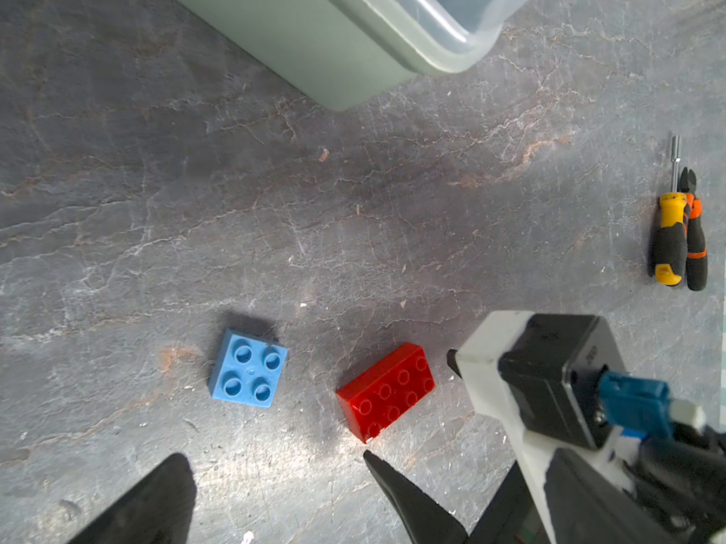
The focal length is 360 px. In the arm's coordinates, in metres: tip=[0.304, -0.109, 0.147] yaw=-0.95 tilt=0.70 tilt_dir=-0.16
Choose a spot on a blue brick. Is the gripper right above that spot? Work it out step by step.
Blue brick: pixel (248, 369)
Going straight down, the gripper lands at: (255, 374)
Offset right in the image ≈ -0.004 m
Offset up in the image ≈ 0.003 m
Image right, in the arm's axes = (cos(yaw), sin(yaw)) = (cos(-0.95), sin(-0.95)) = (0.582, -0.813)
Image up, in the arm's axes = (-sin(yaw), cos(yaw)) = (0.813, 0.582)
Move = offset right × image right + offset up × image up = -0.004 × (0.582, -0.813) + 0.003 × (0.813, 0.582) = (0.000, 0.005) m
Goal = tip + move = (0.304, -0.109) + (0.000, 0.005) = (0.304, -0.104) m
Distance to move = √(0.000² + 0.005²) = 0.005 m
Lined up (within 0.02 m)? 0.005 < 0.02, so yes
